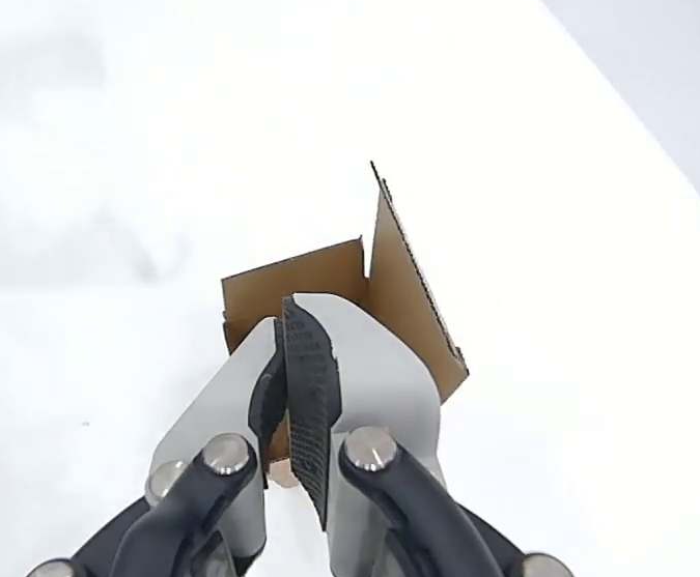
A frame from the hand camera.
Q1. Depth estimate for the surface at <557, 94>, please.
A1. 430 mm

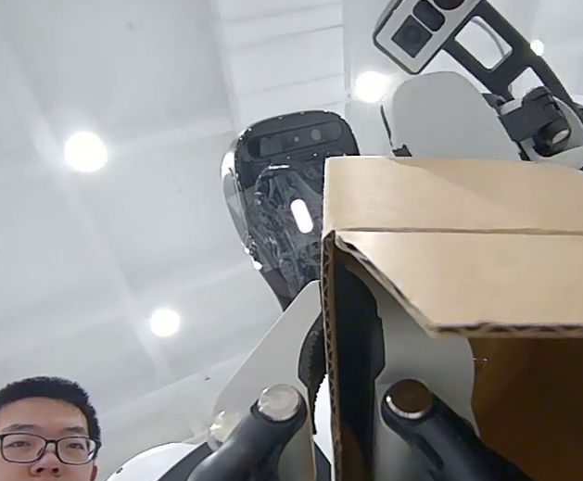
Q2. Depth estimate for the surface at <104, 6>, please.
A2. 4240 mm

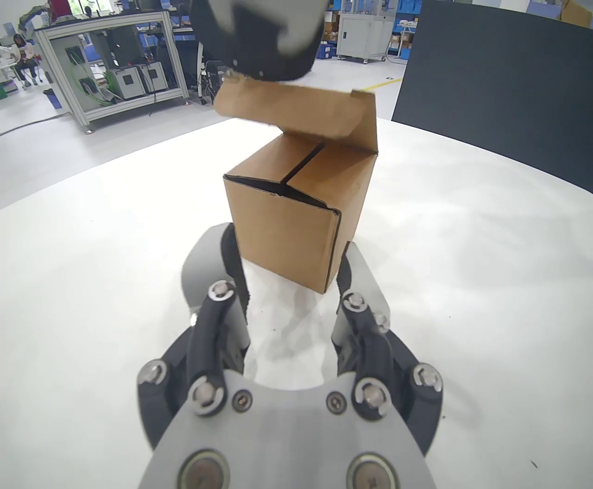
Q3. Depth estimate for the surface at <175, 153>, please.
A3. 351 mm

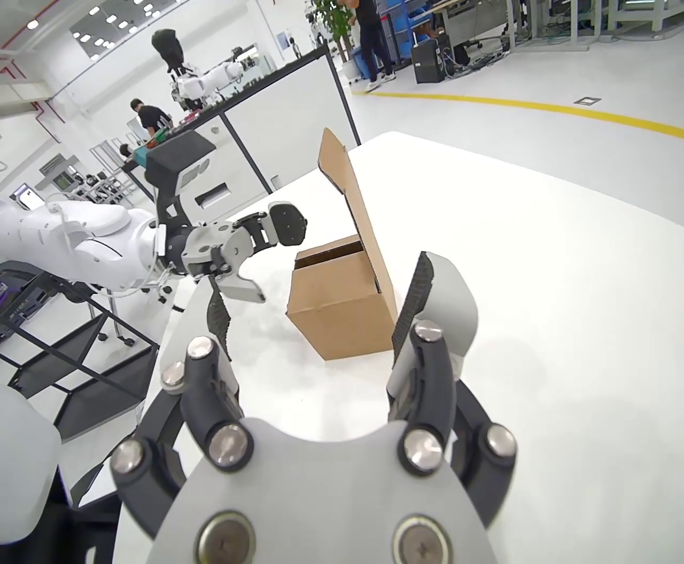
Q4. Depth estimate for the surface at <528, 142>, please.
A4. 1517 mm

